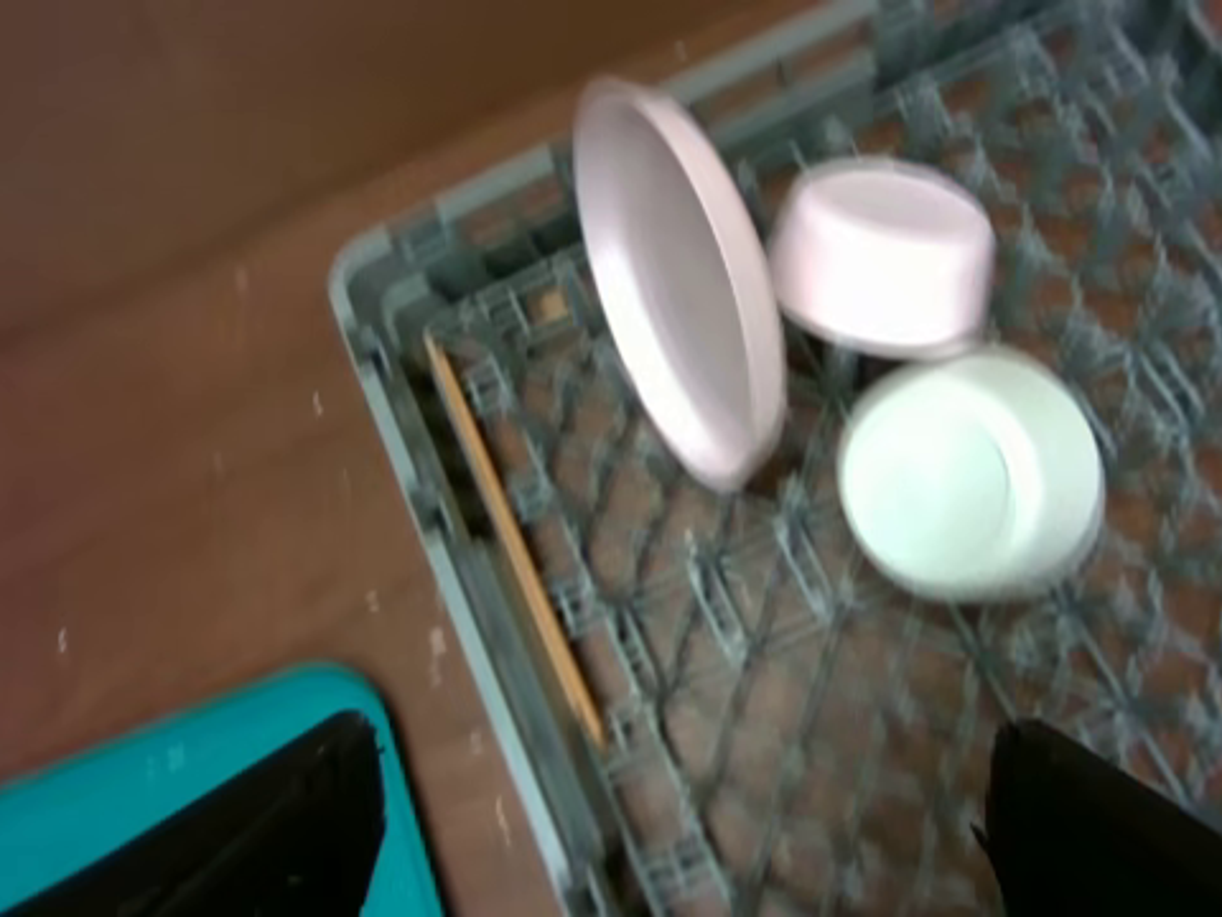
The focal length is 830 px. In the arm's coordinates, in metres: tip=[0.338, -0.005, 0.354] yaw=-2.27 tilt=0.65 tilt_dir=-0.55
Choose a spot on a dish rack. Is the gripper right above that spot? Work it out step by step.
Dish rack: at (749, 709)
Where the gripper would land: (762, 658)
Offset right in the picture ~ -0.008 m
Offset up in the picture ~ -0.026 m
Picture right, in the arm's axes = (cos(yaw), sin(yaw)) = (cos(-2.27), sin(-2.27)) = (-0.644, -0.765)
Picture up, in the arm's axes = (-sin(yaw), cos(yaw)) = (0.765, -0.644)
Move = offset right * picture right + offset up * picture up = -0.008 * (-0.644, -0.765) + (-0.026) * (0.765, -0.644) = (-0.015, 0.023) m
New position = tip + move = (0.338, -0.005) + (-0.015, 0.023) = (0.323, 0.018) m
Length of the move = sqrt((-0.015)**2 + 0.023**2) = 0.027 m
Lined up (within 0.02 m)? 0.027 >= 0.02, so no
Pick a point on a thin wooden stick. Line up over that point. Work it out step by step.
Thin wooden stick: at (490, 480)
Where the gripper would land: (762, 658)
Offset right in the picture ~ -0.151 m
Offset up in the picture ~ 0.098 m
Picture right, in the arm's axes = (cos(yaw), sin(yaw)) = (cos(-2.27), sin(-2.27)) = (-0.644, -0.765)
Picture up, in the arm's axes = (-sin(yaw), cos(yaw)) = (0.765, -0.644)
Move = offset right * picture right + offset up * picture up = -0.151 * (-0.644, -0.765) + 0.098 * (0.765, -0.644) = (0.172, 0.052) m
New position = tip + move = (0.338, -0.005) + (0.172, 0.052) = (0.510, 0.047) m
Length of the move = sqrt(0.172**2 + 0.052**2) = 0.180 m
Already lined up (within 0.02 m)? 0.180 >= 0.02, so no
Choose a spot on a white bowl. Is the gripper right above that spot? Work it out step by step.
White bowl: at (884, 240)
Where the gripper would land: (762, 658)
Offset right in the picture ~ 0.060 m
Offset up in the picture ~ 0.188 m
Picture right, in the arm's axes = (cos(yaw), sin(yaw)) = (cos(-2.27), sin(-2.27)) = (-0.644, -0.765)
Picture up, in the arm's axes = (-sin(yaw), cos(yaw)) = (0.765, -0.644)
Move = offset right * picture right + offset up * picture up = 0.060 * (-0.644, -0.765) + 0.188 * (0.765, -0.644) = (0.105, -0.167) m
New position = tip + move = (0.338, -0.005) + (0.105, -0.167) = (0.443, -0.172) m
Length of the move = sqrt(0.105**2 + (-0.167)**2) = 0.197 m
Lined up (within 0.02 m)? 0.197 >= 0.02, so no
